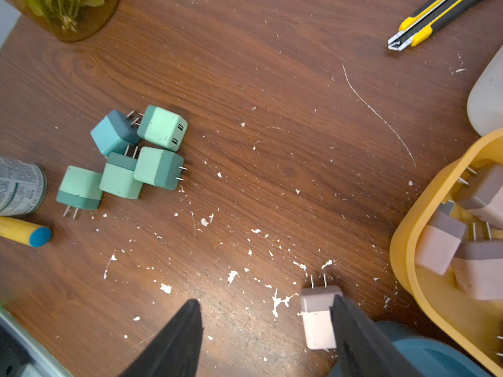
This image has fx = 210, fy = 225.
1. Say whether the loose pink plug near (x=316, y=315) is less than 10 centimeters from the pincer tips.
no
